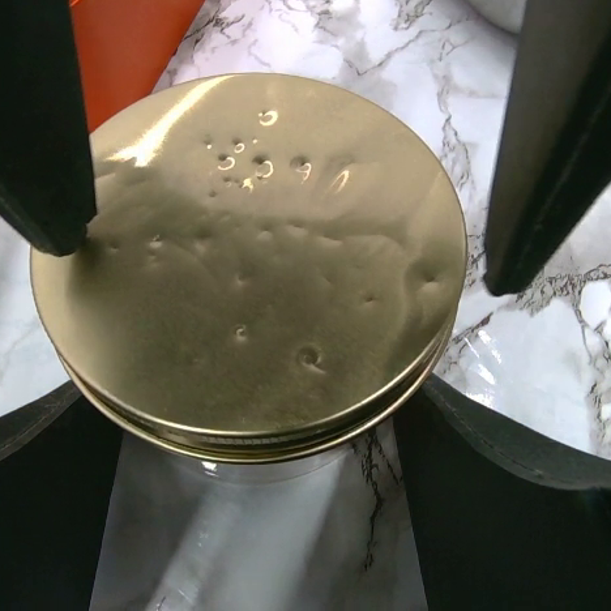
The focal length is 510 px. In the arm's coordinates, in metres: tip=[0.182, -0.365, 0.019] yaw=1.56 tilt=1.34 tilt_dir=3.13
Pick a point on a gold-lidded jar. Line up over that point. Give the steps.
Gold-lidded jar: at (252, 304)
Where the gripper would land: (264, 368)
Offset right in the picture: about 0.002 m
Offset up in the picture: about -0.012 m (as if seen from straight overhead; perspective puts the point's pixel above the landing spot)
Picture right, in the arm's axes = (cos(yaw), sin(yaw)) = (cos(1.56), sin(1.56)) = (0.011, 1.000)
Picture up, in the arm's axes = (-sin(yaw), cos(yaw)) = (-1.000, 0.011)
Move = offset right * picture right + offset up * picture up = 0.002 * (0.011, 1.000) + (-0.012) * (-1.000, 0.011) = (0.012, 0.002) m
New position = tip + move = (0.182, -0.365) + (0.012, 0.002) = (0.194, -0.363) m
Length of the move = sqrt(0.012^2 + 0.002^2) = 0.012 m
Lined up to begin with (within 0.02 m)? 0.012 < 0.02, so yes
